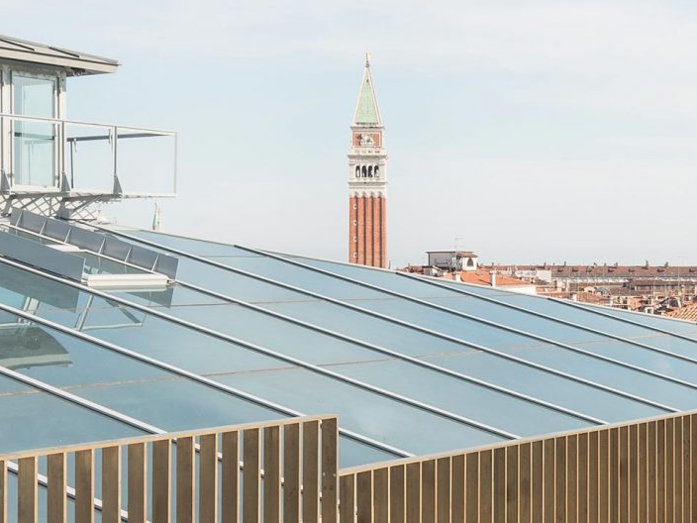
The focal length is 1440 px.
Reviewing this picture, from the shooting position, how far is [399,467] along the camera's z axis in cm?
629

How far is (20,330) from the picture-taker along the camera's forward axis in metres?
9.26

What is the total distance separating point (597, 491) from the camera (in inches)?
292

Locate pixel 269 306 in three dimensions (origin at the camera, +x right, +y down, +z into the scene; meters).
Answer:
(-0.61, 0.37, 11.84)

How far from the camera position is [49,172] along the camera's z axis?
16.2 metres

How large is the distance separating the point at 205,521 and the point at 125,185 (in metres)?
11.5

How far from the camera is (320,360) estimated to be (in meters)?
9.96

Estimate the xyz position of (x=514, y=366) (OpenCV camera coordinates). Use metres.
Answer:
(1.30, 0.82, 11.18)

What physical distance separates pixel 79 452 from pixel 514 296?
435 inches

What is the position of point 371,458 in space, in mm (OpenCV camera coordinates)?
(133, 1036, 7621)

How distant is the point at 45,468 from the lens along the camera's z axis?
5771mm

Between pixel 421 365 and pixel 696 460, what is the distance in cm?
276

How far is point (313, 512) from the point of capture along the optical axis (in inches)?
232

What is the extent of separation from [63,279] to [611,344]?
5007 mm

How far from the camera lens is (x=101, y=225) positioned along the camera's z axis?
15.9 metres

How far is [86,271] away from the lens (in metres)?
11.8
